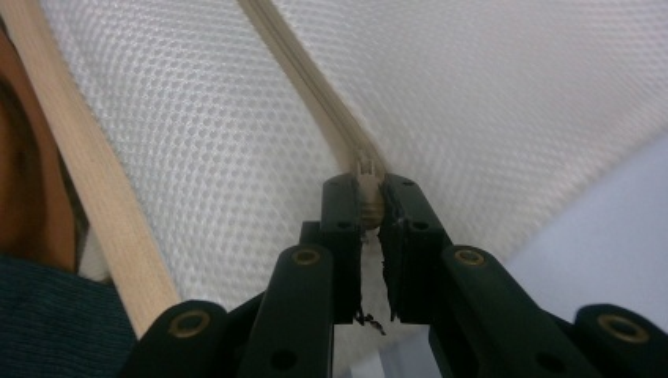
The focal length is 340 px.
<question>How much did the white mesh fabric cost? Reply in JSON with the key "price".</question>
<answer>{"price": "can't tell from the photo"}</answer>
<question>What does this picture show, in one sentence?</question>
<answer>A black two-fingered gripper is closed around the end of a beige zipper on white textured mesh fabric, with a light wooden strip to the left.</answer>
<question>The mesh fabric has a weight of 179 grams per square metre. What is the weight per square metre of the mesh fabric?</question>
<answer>The mesh fabric weighs 179 grams per square metre.</answer>
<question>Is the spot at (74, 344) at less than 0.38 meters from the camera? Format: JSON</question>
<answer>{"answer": true}</answer>
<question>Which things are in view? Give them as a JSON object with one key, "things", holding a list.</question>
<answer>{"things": ["black gripper fingers", "beige zipper", "white mesh fabric", "light wooden strip", "dark blue-green fabric", "orange-brown object", "pale smooth surface"]}</answer>
